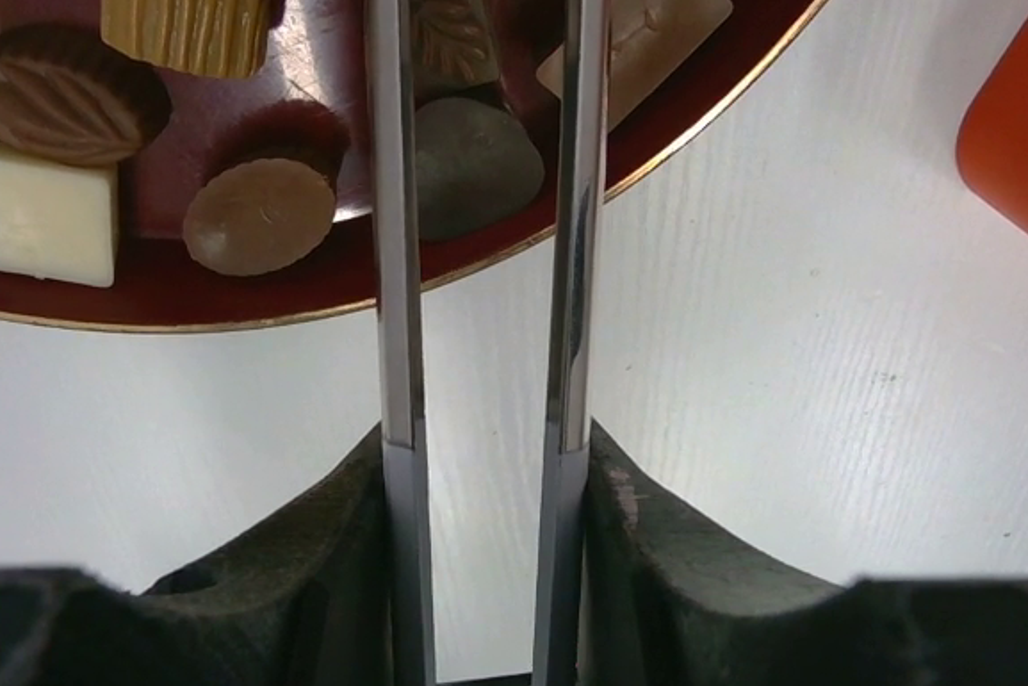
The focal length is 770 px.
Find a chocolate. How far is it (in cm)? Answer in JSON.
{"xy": [68, 102], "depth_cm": 14.8}
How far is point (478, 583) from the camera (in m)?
0.282
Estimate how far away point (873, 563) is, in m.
0.297
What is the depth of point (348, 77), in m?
0.166
